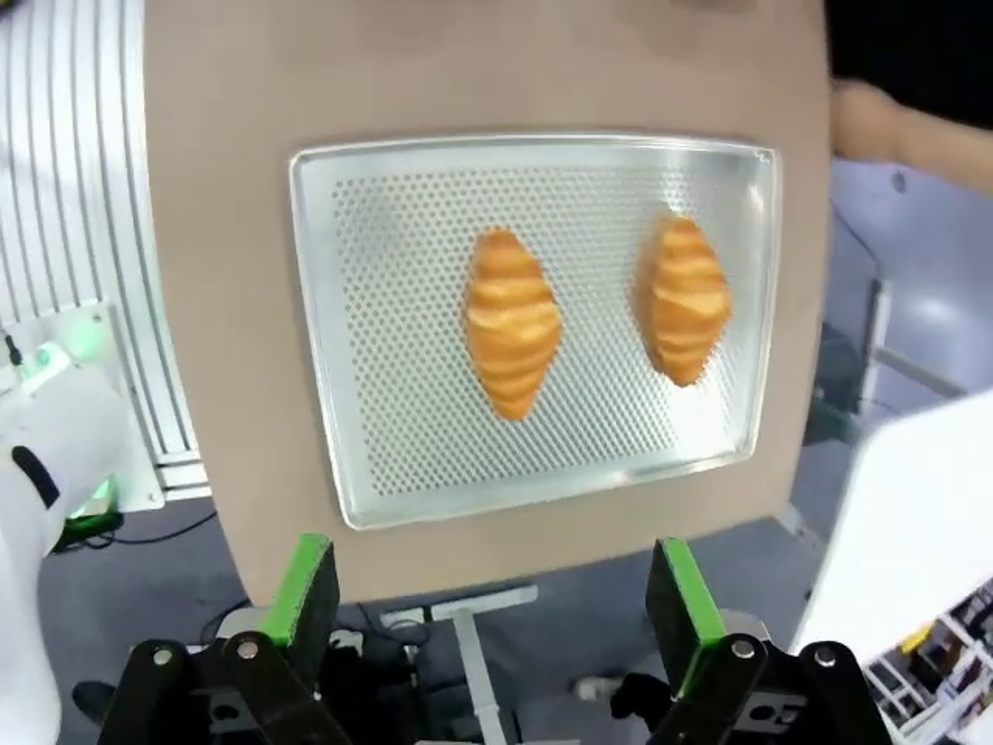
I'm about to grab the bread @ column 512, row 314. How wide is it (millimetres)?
69 millimetres
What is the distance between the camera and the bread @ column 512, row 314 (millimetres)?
395 millimetres
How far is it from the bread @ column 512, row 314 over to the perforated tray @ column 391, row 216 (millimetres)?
113 millimetres
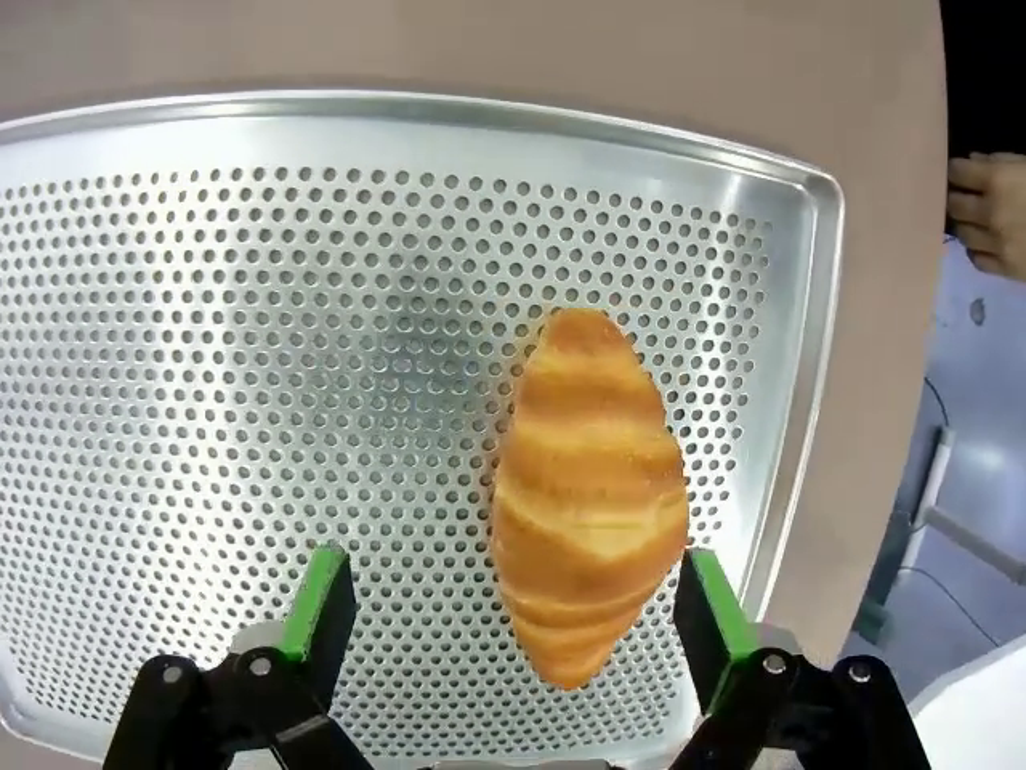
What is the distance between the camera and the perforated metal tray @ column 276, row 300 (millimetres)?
185 millimetres
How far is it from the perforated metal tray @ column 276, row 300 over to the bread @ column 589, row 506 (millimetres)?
123 millimetres
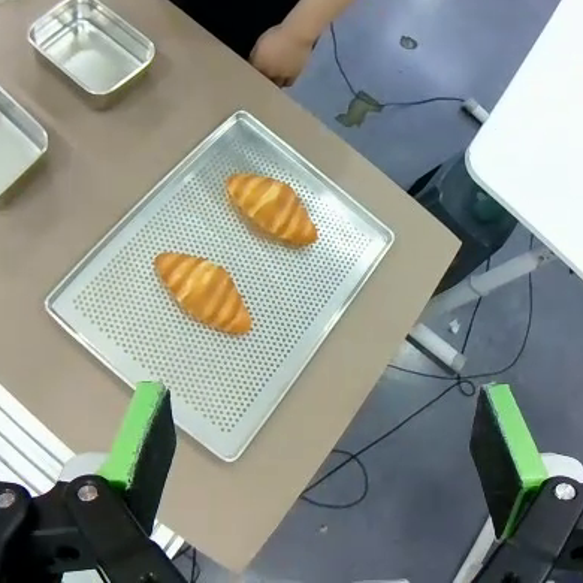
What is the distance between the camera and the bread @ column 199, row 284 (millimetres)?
649 millimetres
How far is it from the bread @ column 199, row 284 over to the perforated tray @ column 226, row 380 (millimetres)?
127 millimetres
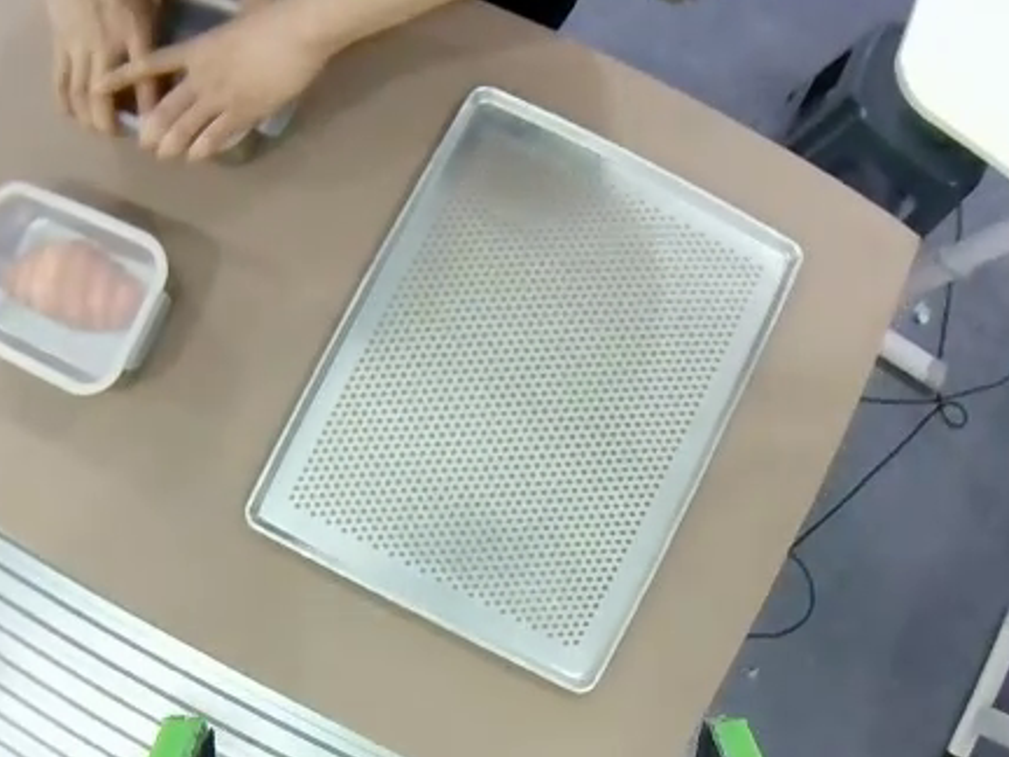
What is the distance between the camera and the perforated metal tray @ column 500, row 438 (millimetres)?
656 millimetres
